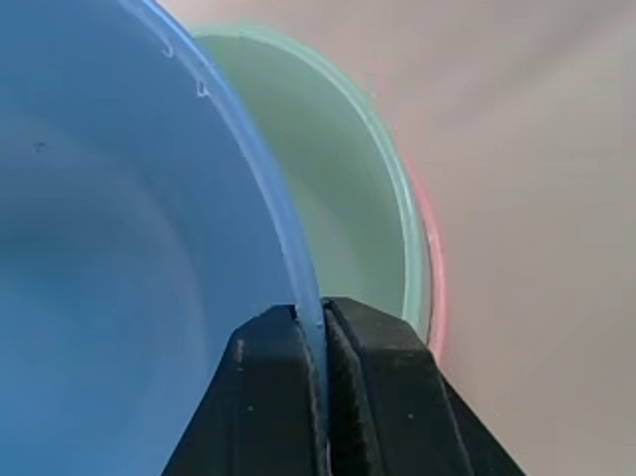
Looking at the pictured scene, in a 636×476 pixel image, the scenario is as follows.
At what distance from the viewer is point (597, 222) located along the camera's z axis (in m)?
0.206

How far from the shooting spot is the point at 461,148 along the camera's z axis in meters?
0.228

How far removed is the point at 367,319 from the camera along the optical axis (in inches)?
3.28

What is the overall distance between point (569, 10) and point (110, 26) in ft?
0.558

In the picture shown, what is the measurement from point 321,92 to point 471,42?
0.227ft

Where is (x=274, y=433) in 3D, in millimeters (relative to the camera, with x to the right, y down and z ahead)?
(-4, 17, 67)

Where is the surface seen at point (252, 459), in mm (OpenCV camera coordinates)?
(-5, 18, 65)

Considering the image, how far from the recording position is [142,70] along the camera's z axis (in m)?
0.097

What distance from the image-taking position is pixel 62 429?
13.7 cm

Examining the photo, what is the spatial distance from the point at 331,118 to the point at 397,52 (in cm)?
6.7

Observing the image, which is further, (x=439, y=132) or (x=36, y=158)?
(x=439, y=132)

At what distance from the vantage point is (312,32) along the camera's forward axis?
264 millimetres

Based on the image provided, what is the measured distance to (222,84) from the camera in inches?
3.41

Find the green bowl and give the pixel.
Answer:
(327, 180)

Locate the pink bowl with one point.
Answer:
(431, 277)

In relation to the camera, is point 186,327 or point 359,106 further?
point 359,106

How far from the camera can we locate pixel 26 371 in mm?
139

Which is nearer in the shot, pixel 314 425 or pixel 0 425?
pixel 314 425
